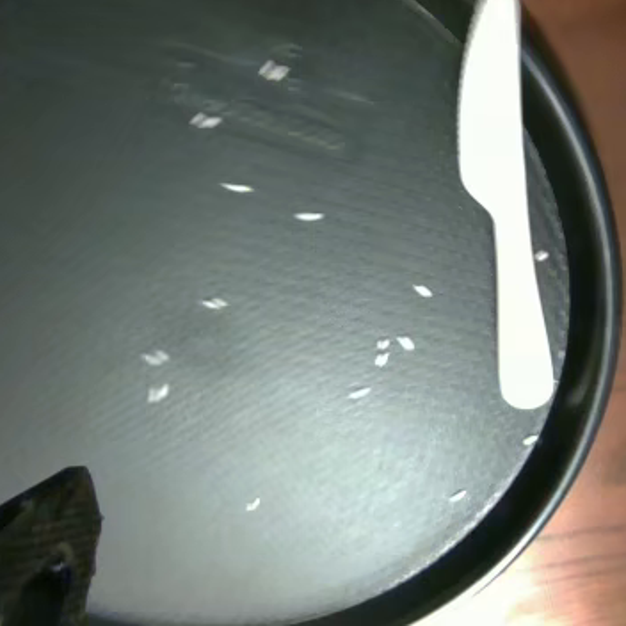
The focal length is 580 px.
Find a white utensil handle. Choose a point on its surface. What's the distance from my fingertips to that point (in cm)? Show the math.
Where the fingertips would meet: at (366, 515), depth ≈ 9.5 cm
White utensil handle: at (521, 331), depth ≈ 25.4 cm
Forward = object depth − fingertip depth = 25.4 − 9.5 = 15.9 cm
Right of the fingertips ≈ 6.8 cm
Down from the fingertips ≈ -2.2 cm
Straight-line distance = √(forward² + right² + down²) = √(15.9² + 6.8² + (-2.2)²) = 17.4 cm
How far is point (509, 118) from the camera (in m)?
0.218
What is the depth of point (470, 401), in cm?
26.9
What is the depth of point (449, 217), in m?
0.243
